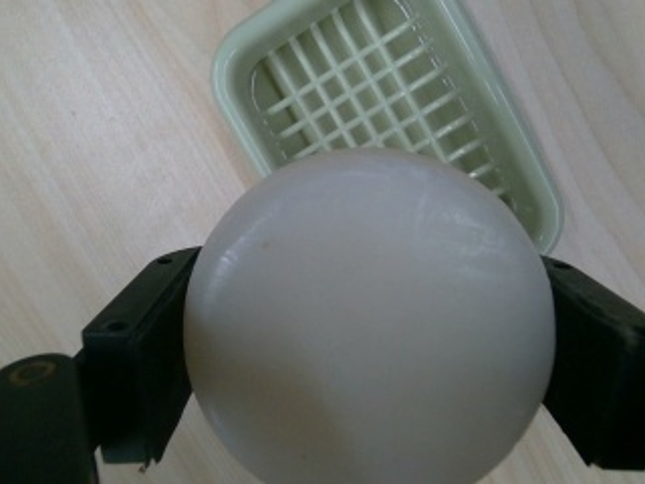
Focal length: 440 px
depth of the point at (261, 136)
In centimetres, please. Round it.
about 15 cm
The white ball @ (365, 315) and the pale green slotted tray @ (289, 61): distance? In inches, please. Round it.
about 5 in
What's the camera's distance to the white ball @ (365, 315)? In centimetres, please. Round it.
about 7 cm
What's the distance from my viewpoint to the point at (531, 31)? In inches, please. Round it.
about 7 in
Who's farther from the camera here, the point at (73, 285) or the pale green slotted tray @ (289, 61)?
the point at (73, 285)
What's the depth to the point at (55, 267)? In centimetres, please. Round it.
about 19 cm
